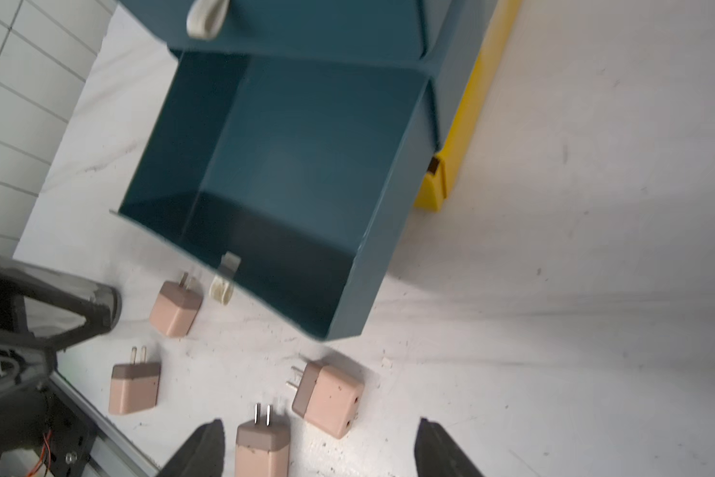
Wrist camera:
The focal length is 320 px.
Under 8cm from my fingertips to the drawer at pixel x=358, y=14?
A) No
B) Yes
A
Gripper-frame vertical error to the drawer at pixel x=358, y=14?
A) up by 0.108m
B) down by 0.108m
A
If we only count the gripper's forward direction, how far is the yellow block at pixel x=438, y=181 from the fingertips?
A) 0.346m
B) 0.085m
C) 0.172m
C
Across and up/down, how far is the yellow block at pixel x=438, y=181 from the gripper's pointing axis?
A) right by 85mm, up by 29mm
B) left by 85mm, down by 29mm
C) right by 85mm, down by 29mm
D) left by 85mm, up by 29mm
A
